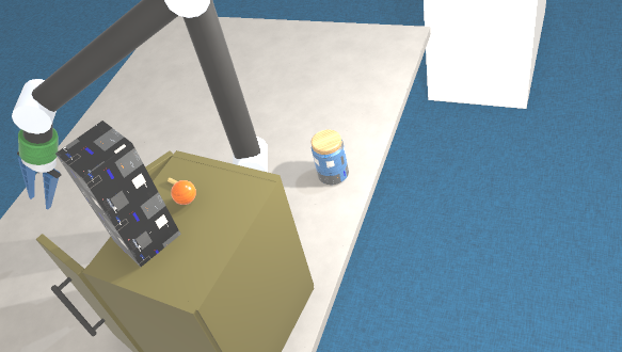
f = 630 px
depth of the spot at 408,85
Use m. No need to be exact. Answer: 1.6m
i need the depth for the jar @ 330,157
Use m. No need to be exact. Answer: 1.4m
Please tell me the depth of the box @ 120,191 as seen from the camera. Use m. No need to be exact. Answer: 0.9m
Depth to the spot at 322,170, please. Use m. No need to be exact. Answer: 1.4m
What's the camera depth reading for the spot at 302,303 (m)? No need to be exact. Answer: 1.2m
